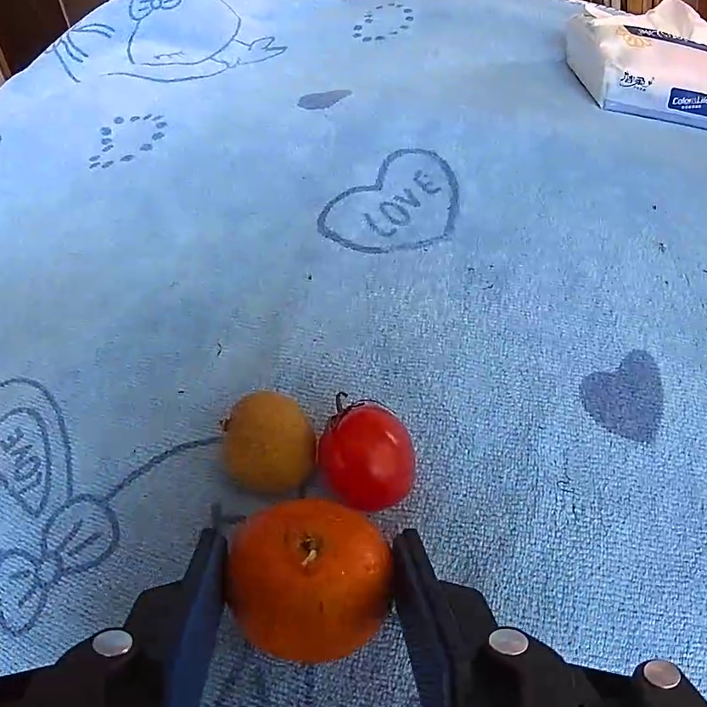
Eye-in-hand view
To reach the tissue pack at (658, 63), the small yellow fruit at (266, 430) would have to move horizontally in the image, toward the right.
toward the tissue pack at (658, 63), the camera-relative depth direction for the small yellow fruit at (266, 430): farther
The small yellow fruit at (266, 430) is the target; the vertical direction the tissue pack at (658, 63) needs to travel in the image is down.
